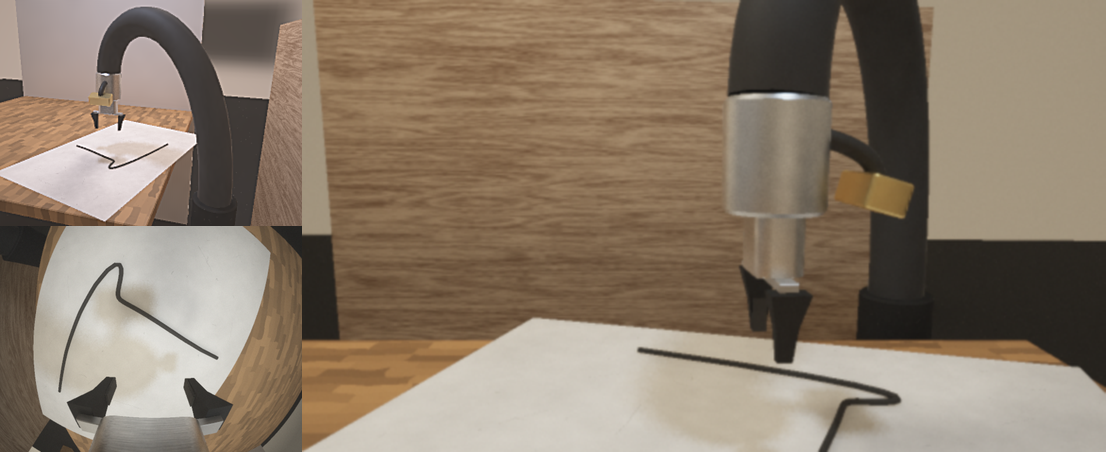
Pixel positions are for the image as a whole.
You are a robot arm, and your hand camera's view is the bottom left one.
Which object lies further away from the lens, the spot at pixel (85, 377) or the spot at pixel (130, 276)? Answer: The spot at pixel (85, 377), I'd say.
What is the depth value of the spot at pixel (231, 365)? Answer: The spot at pixel (231, 365) sits about 18.1 centimeters away.
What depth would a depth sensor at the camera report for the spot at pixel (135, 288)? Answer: Depth: 14.8 centimeters.
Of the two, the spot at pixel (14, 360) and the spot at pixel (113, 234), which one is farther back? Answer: The farther one is the spot at pixel (14, 360).
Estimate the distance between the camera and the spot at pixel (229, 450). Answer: Its depth is about 30.0 centimeters.
